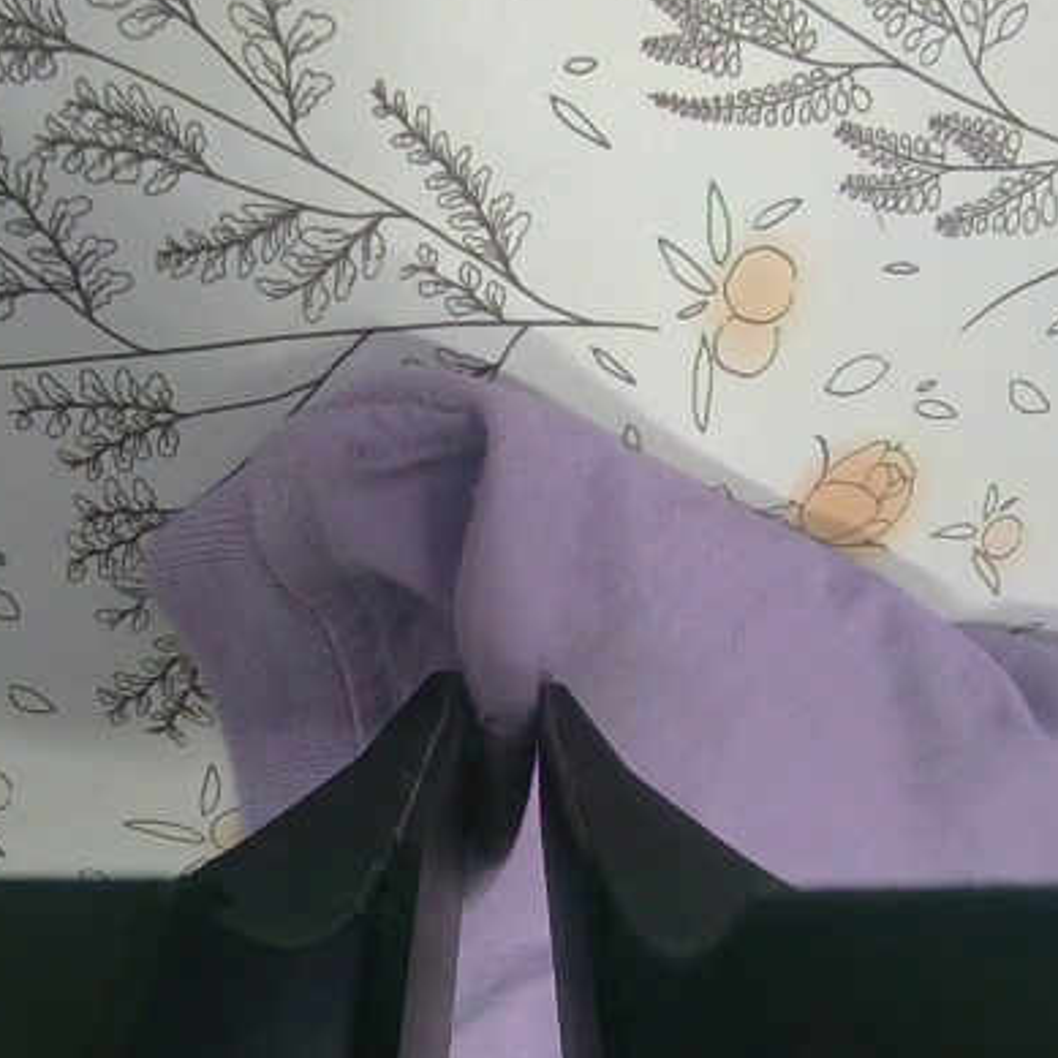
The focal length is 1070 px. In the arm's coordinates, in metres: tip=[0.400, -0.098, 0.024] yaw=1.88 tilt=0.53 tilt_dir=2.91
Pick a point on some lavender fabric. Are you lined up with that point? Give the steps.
Lavender fabric: pixel (433, 523)
Spot straight below the gripper: (496, 704)
Offset right in the image ≈ -0.007 m
Offset up in the image ≈ 0.025 m
Image right, in the arm's axes = (cos(yaw), sin(yaw)) = (cos(1.88), sin(1.88)) = (-0.304, 0.953)
Image up, in the arm's axes = (-sin(yaw), cos(yaw)) = (-0.953, -0.304)
Move = offset right * image right + offset up * image up = -0.007 * (-0.304, 0.953) + 0.025 * (-0.953, -0.304) = (-0.022, -0.014) m
Target = tip + move = (0.400, -0.098) + (-0.022, -0.014) = (0.378, -0.112) m
Length of the move = sqrt((-0.022)^2 + (-0.014)^2) = 0.026 m
Lined up (within 0.02 m)? 0.026 >= 0.02, so no
